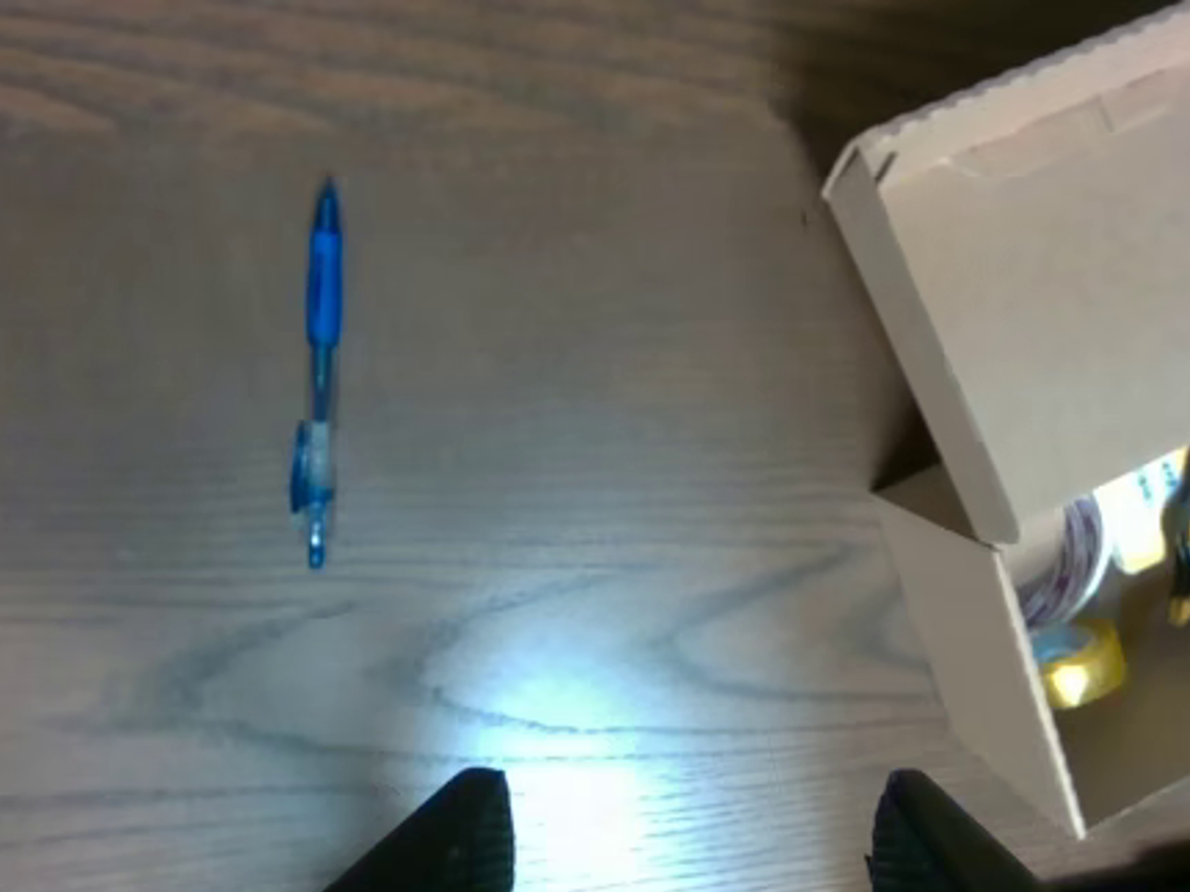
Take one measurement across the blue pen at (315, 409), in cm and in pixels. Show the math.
True size ~ 13.8 cm
Endpoints: (309, 545), (326, 181)
Size in pixels = sqrt((326 - 309)**2 + (545 - 181)**2) = 364 px
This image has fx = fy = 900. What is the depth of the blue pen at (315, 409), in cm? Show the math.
Depth = focal length * true size / size in pixels = 900 * 13.8 / 364 = 34.1 cm
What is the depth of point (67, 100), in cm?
30.6
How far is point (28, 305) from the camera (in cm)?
31.5
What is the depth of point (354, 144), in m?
0.330
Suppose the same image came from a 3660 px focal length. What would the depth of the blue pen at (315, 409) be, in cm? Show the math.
Depth = focal length * true size / size in pixels = 3660 * 13.8 / 364 = 138.8 cm
